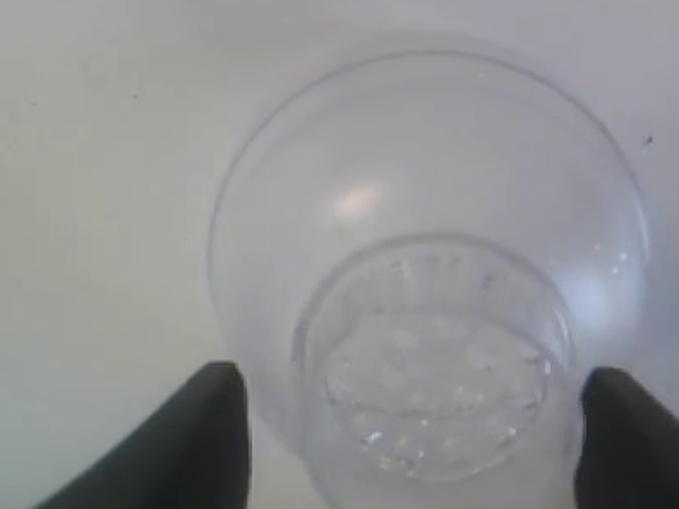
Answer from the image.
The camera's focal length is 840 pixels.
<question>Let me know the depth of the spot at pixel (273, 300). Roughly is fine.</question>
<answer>182 mm, roughly.</answer>
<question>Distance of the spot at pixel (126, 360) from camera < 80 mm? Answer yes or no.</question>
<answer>No</answer>
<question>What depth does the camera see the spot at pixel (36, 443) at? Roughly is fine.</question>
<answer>Approximately 198 mm.</answer>
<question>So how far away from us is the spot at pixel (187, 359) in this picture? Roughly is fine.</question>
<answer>It's 189 mm away.</answer>
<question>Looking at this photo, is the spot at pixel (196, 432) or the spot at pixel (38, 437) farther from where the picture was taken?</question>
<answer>The spot at pixel (38, 437) is the more distant one.</answer>
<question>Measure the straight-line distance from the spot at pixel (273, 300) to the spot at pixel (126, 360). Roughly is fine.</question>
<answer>Roughly 36 mm in a straight line.</answer>
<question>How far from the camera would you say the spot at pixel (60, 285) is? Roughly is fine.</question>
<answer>Roughly 184 mm.</answer>
